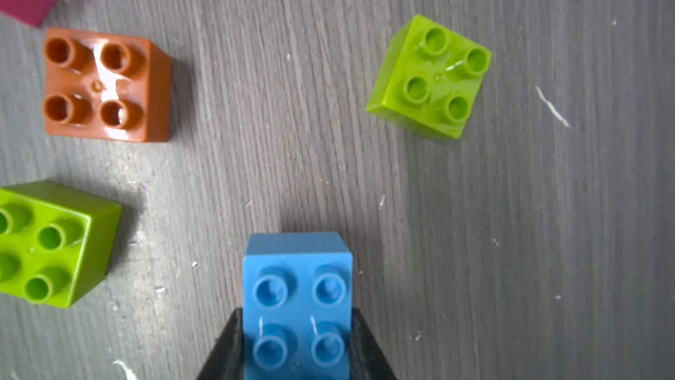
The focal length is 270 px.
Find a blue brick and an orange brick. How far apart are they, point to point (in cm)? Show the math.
Blue brick: pixel (296, 266), depth ~ 7.4 cm
Orange brick: pixel (106, 100), depth ~ 8.3 cm
Difference in the image plane ~ 7.3 cm
Depth difference = 8.3 - 7.4 = 0.9 cm
Straight-line distance = sqrt(difference in the image plane**2 + depth difference**2) = sqrt(7.3**2 + 0.9**2) = 7.4 cm
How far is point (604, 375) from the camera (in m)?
0.131
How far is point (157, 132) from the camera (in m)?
0.098
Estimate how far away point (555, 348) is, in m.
0.128
